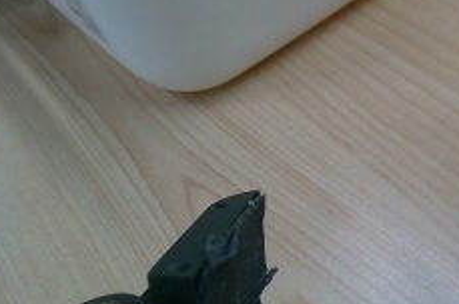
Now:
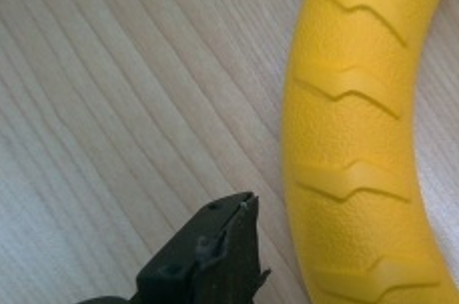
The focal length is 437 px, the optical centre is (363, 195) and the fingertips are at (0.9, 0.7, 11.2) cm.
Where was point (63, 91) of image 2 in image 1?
[380, 107]
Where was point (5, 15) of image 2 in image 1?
[323, 71]
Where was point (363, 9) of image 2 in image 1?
out of view
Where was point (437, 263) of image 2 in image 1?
out of view
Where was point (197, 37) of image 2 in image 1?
out of view
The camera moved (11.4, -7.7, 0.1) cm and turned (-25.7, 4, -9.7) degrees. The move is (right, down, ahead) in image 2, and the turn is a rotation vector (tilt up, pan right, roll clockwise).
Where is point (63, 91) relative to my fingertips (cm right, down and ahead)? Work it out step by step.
Match in image 1: (380, 107)
Lens distortion: small
Without the rotation = (380, 107) rotated by (25.7, -4, 9.7) degrees = (387, -131)
Disparity in x = 387 - 63 = 324 px
Pixels from centre = 387 - 363 = 24 px
Depth = (focal length × move right - pixels from centre × move ahead) / disparity = (437 × 11.4 - 24 × 0.1) / 324 = (4981.8 - 2.4) / 324 = 4979.4 / 324 = 15.4 cm
Right of the camera = (x - centre x) × depth / focal length = (63 - 363) × 15.4 / 437 = -10.6 cm
Down from the camera = (y - centre y) × depth / focal length = (91 - 195) × 15.4 / 437 = -3.7 cm
Offset = (right, down, depth) - fingertips = (-10.6, -3.7, 15.4) - (0.9, 0.7, 11.2) = (-11.5, -4.4, 4.2) cm
Between the fingers? no
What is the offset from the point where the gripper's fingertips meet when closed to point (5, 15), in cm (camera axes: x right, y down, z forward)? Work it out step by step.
Match in image 1: (323, 71)
Lens distortion: small
Without the rotation = (323, 71) rotated by (25.7, -4, 9.7) degrees = (324, -204)
Disparity in x = 324 - 5 = 319 px
Pixels from centre = 324 - 363 = -39 px
Depth = (focal length × move right - pixels from centre × move ahead) / disparity = (437 × 11.4 - (-39) × 0.1) / 319 = (4981.8 - (-3.9)) / 319 = 4985.7 / 319 = 15.6 cm
Right of the camera = (x - centre x) × depth / focal length = (5 - 363) × 15.6 / 437 = -12.8 cm
Down from the camera = (y - centre y) × depth / focal length = (15 - 195) × 15.6 / 437 = -6.4 cm
Offset = (right, down, depth) - fingertips = (-12.8, -6.4, 15.6) - (0.9, 0.7, 11.2) = (-13.7, -7.1, 4.4) cm
Between the fingers? no
